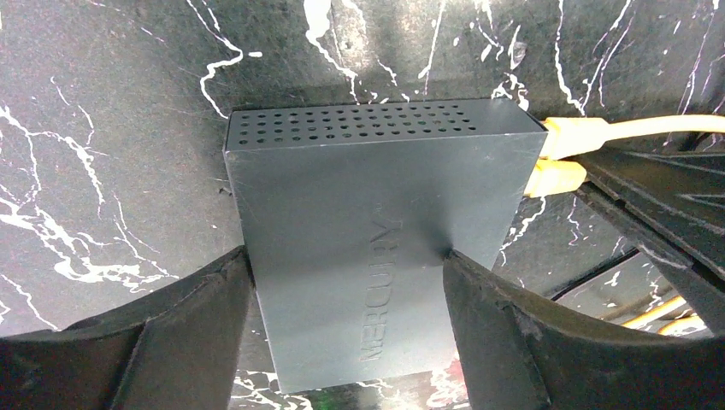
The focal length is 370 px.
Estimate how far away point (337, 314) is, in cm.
15.9
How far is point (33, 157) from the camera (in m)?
0.12
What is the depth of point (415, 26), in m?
0.11
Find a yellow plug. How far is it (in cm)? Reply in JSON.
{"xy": [557, 175], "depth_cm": 14.3}
